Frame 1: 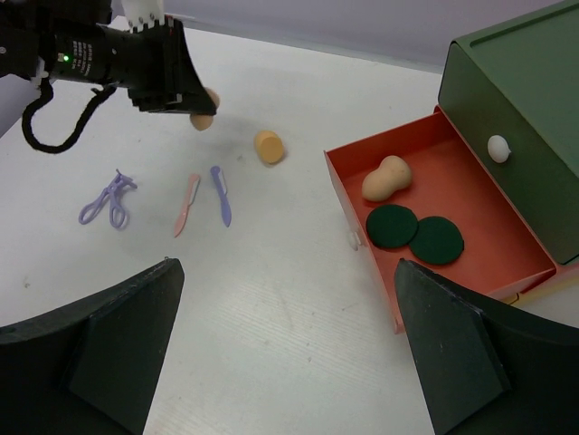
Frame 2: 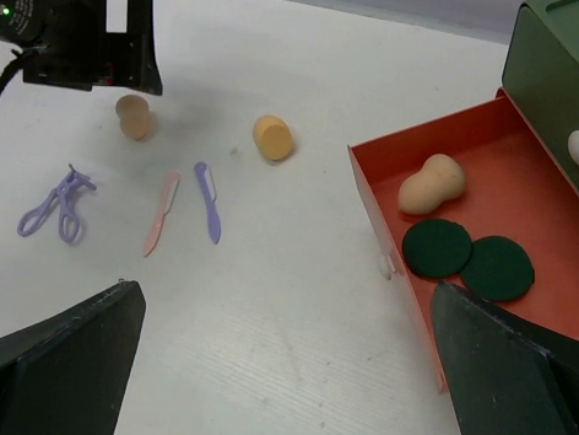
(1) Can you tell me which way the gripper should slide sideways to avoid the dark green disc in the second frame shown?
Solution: Left.
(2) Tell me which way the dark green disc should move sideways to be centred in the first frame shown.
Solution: Left.
